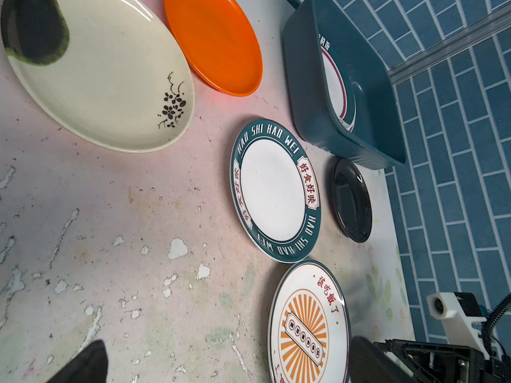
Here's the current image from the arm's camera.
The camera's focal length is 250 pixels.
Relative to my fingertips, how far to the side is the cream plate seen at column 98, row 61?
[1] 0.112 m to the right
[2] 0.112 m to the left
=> 2
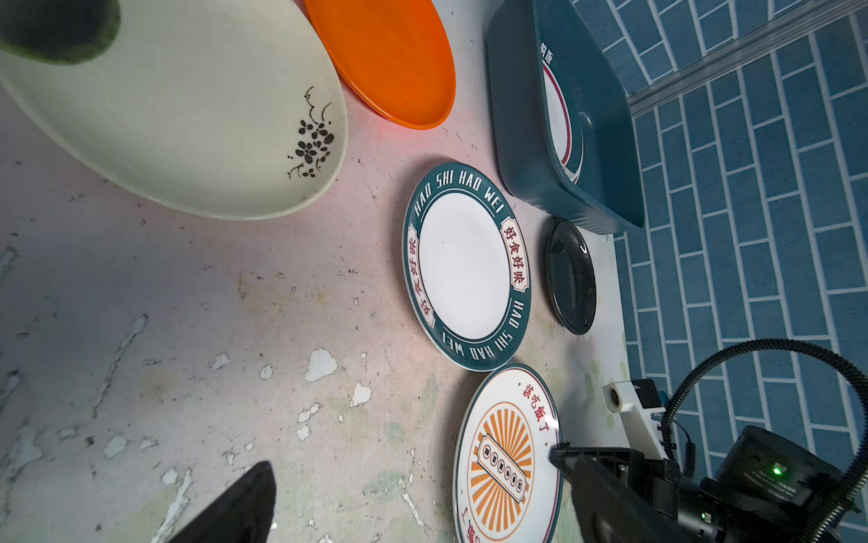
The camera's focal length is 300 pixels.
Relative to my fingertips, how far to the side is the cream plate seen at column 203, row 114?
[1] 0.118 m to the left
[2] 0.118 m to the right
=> 1
